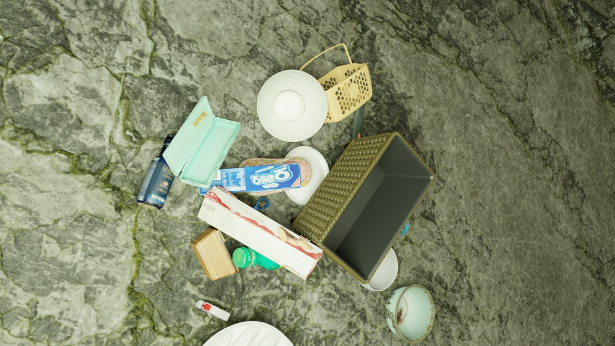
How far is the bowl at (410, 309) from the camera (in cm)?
126.7
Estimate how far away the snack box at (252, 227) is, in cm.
94.2
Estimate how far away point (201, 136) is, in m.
0.912
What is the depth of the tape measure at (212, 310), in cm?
96.4
